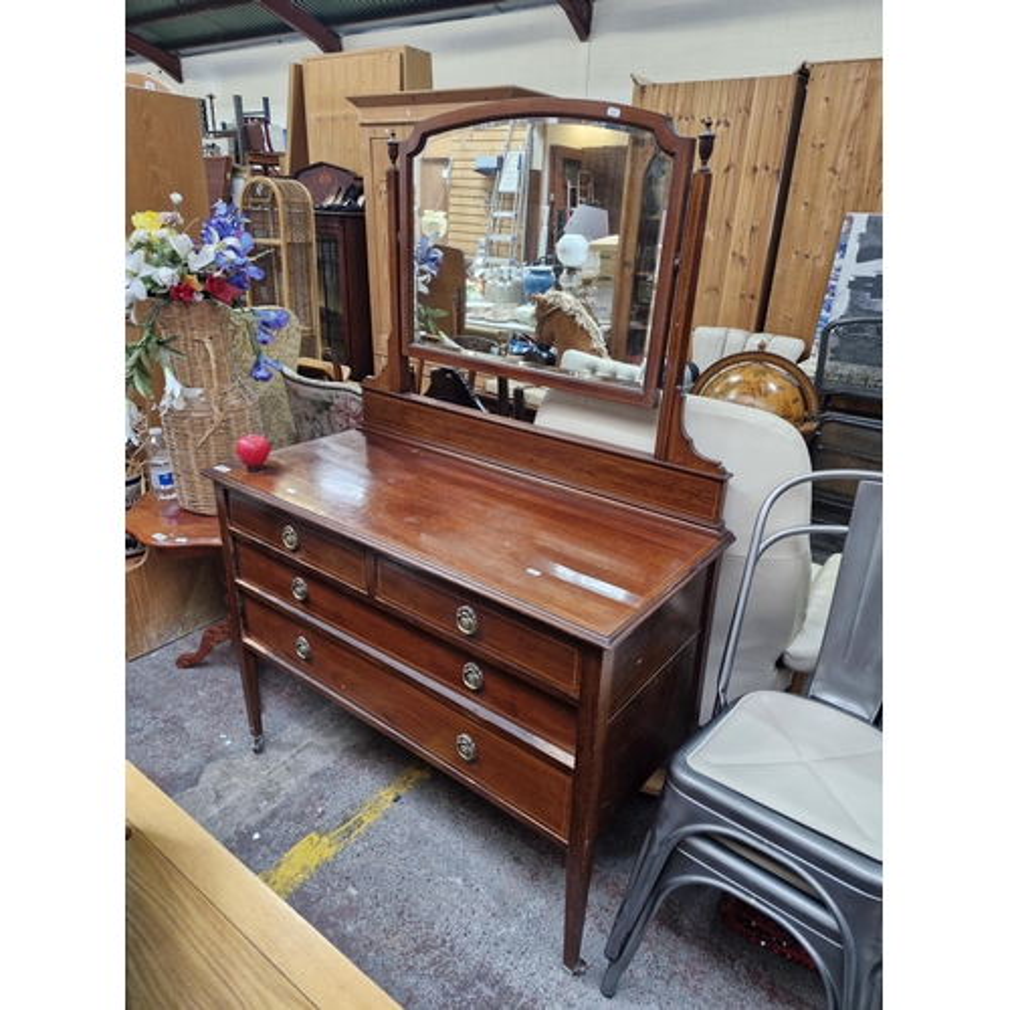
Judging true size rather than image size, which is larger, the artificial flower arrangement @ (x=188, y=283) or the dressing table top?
The dressing table top.
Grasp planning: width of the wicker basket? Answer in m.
0.22 m.
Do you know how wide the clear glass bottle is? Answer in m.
0.06 m.
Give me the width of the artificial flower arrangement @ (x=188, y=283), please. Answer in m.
0.38 m.
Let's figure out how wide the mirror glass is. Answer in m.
0.70 m.
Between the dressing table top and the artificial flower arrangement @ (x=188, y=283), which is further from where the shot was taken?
The artificial flower arrangement.
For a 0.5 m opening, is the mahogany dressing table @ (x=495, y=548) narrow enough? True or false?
False.
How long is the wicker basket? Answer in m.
0.52 m.
